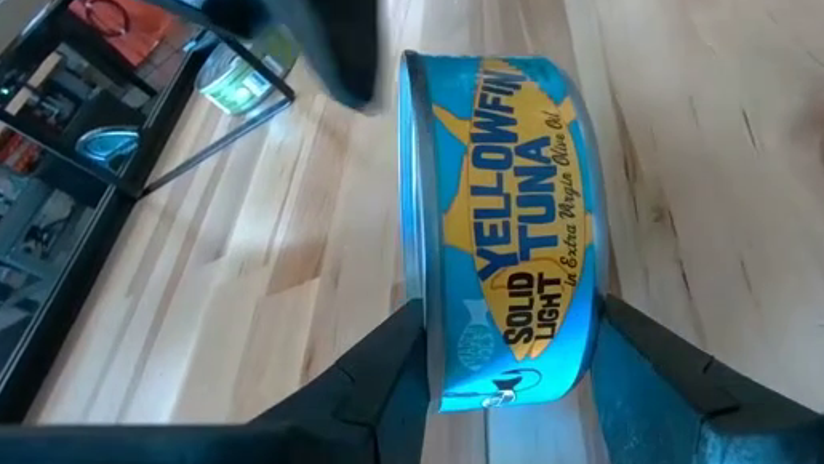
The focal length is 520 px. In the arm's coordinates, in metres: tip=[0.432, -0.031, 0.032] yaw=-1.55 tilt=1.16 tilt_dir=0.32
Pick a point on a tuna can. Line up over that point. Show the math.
Tuna can: at (506, 213)
Spot straight below the gripper: (508, 323)
Gap right in the image ≈ 0.015 m
Gap up in the image ≈ 0.004 m
Image right, in the arm's axes = (cos(yaw), sin(yaw)) = (cos(-1.55), sin(-1.55)) = (0.021, -1.000)
Image up, in the arm's axes = (-sin(yaw), cos(yaw)) = (1.000, 0.021)
Move = gap right · image right + gap up · image up = 0.015 · (0.021, -1.000) + 0.004 · (1.000, 0.021) = (0.004, -0.015) m
Goal = tip + move = (0.432, -0.031) + (0.004, -0.015) = (0.436, -0.046) m
Distance to move = √(0.004² + (-0.015)²) = 0.016 m
Already lined up (within 0.02 m)? 0.016 < 0.02, so yes
